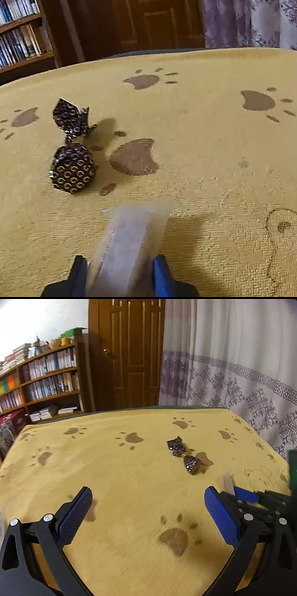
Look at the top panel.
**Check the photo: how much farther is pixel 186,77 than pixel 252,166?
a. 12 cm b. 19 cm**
a

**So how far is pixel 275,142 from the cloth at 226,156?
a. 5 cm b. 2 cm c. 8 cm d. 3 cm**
a

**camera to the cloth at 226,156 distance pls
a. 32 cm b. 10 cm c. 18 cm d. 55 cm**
c

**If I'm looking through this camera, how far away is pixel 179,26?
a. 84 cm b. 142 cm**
b

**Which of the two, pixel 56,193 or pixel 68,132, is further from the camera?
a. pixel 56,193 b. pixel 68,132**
b

